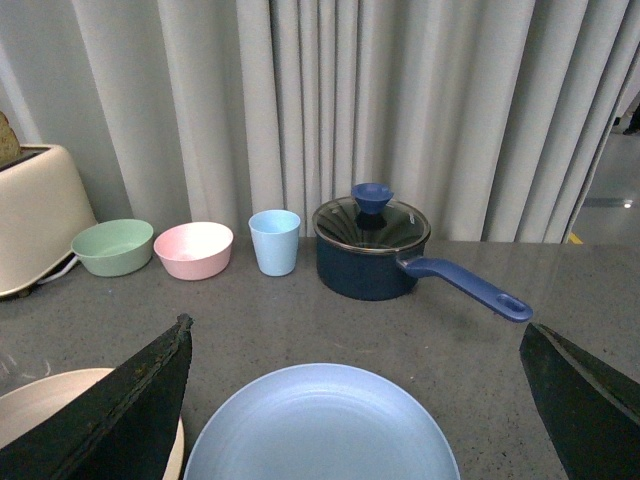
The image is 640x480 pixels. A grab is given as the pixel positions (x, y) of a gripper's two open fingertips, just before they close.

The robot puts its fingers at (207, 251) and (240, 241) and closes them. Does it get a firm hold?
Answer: Yes

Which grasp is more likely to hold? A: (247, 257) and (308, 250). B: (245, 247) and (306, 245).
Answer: B

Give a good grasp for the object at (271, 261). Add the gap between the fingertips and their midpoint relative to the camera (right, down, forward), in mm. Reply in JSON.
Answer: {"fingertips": [[246, 247], [305, 246]], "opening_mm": 87, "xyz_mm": [-66, 3, 594]}

